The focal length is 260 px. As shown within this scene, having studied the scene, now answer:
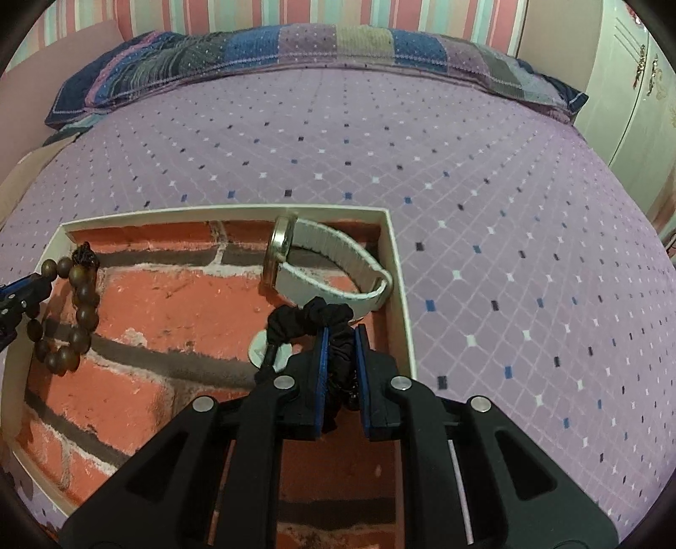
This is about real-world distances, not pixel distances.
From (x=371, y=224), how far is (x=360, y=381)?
116mm

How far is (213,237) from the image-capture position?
0.596 ft

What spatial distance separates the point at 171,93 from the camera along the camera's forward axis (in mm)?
517

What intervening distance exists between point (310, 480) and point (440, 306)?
0.132m

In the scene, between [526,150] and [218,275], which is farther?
[526,150]

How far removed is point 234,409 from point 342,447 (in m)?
0.075

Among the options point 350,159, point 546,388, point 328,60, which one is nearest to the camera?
point 546,388

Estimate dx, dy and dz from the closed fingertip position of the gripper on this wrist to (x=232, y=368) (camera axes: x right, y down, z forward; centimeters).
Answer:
(-6.1, 2.1, 0.4)

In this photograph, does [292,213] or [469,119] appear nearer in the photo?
[292,213]

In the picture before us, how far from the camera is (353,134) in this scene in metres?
0.292

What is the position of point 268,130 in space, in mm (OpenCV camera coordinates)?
(-88, -179, 296)

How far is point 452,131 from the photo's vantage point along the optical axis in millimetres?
331

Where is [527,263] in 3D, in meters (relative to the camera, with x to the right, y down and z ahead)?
(0.170, -0.004, 0.188)

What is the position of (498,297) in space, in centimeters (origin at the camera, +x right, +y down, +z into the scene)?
(12.1, 2.2, 16.8)

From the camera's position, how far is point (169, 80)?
20.70 inches

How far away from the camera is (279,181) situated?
0.228 meters

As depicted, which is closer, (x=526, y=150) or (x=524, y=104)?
(x=526, y=150)

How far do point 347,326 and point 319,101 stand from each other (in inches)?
15.74

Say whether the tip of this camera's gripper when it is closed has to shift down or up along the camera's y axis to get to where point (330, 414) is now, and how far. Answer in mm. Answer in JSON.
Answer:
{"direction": "down", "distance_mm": 30}

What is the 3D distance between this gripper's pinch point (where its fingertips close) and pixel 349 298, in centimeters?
2.2

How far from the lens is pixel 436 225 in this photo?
0.677 ft

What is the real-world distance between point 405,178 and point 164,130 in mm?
406

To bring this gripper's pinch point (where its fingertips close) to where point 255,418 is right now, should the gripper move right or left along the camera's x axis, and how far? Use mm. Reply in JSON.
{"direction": "left", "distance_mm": 22}

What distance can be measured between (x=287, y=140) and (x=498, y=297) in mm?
271

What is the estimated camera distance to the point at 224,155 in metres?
0.259

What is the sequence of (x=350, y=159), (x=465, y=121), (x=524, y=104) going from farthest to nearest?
(x=524, y=104) > (x=465, y=121) > (x=350, y=159)

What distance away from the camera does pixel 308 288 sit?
0.131m
